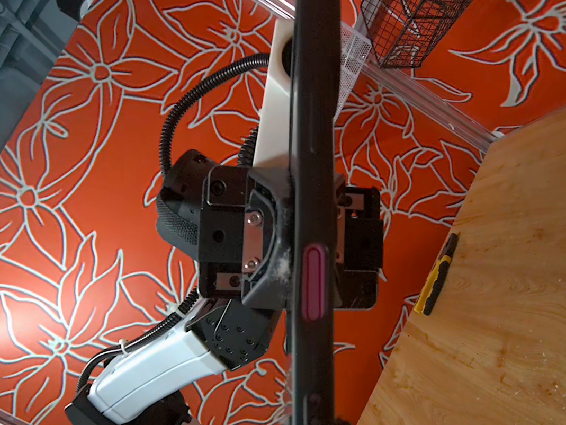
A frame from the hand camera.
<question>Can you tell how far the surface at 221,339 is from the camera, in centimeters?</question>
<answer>~29 cm.</answer>
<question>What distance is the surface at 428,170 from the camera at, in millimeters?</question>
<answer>~853 mm.</answer>
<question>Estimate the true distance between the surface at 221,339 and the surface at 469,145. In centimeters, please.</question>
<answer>~81 cm.</answer>
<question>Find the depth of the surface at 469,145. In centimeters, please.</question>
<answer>~86 cm.</answer>
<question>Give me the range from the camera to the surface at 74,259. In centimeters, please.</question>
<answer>~80 cm.</answer>
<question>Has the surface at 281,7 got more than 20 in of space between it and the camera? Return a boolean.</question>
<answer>True</answer>
